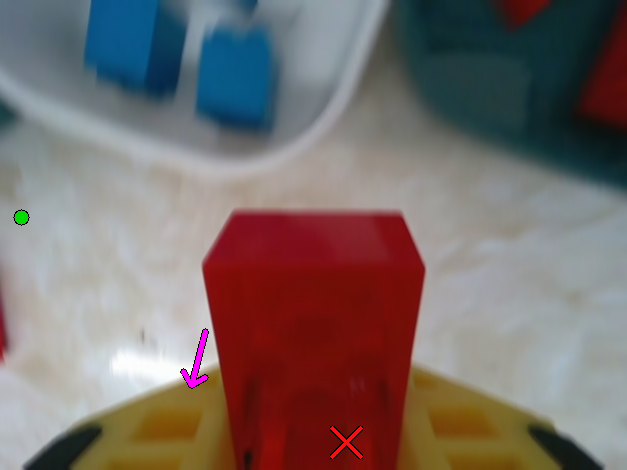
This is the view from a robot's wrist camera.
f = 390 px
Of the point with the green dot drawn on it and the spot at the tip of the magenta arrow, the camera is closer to the spot at the tip of the magenta arrow.
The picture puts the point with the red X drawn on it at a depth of 6.4 cm.
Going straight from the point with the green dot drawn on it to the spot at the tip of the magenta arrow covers 21.6 cm.
